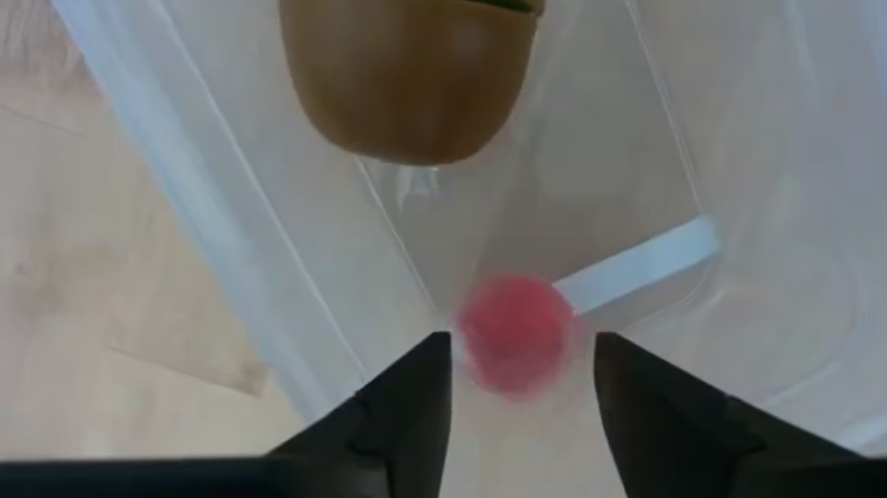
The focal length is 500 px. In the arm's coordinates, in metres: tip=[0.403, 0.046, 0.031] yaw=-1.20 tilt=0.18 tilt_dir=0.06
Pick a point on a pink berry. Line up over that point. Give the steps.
Pink berry: at (514, 332)
Where the gripper would land: (512, 319)
Offset right in the picture: about 0.001 m
Offset up in the picture: about -0.004 m
Picture right, in the arm's axes = (cos(yaw), sin(yaw)) = (cos(-1.20), sin(-1.20)) = (0.362, -0.932)
Picture up, in the arm's axes = (-sin(yaw), cos(yaw)) = (0.932, 0.362)
Move = offset right * picture right + offset up * picture up = 0.001 * (0.362, -0.932) + (-0.004) * (0.932, 0.362) = (-0.003, -0.002) m
Target = tip + move = (0.403, 0.046) + (-0.003, -0.002) = (0.400, 0.044) m
Distance to move = sqrt((-0.003)^2 + (-0.002)^2) = 0.004 m
Lined up already (within 0.02 m)? 0.004 < 0.02, so yes
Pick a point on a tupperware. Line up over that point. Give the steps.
Tupperware: at (824, 252)
Where the gripper would land: (512, 319)
Offset right in the picture: about 0.092 m
Offset up in the picture: about 0.018 m
Picture right, in the arm's axes = (cos(yaw), sin(yaw)) = (cos(-1.20), sin(-1.20)) = (0.362, -0.932)
Picture up, in the arm's axes = (-sin(yaw), cos(yaw)) = (0.932, 0.362)
Move = offset right * picture right + offset up * picture up = 0.092 * (0.362, -0.932) + 0.018 * (0.932, 0.362) = (0.050, -0.079) m
Target = tip + move = (0.403, 0.046) + (0.050, -0.079) = (0.453, -0.033) m
Distance to move = sqrt(0.050^2 + (-0.079)^2) = 0.093 m
Lined up already (within 0.02 m)? 0.093 >= 0.02, so no
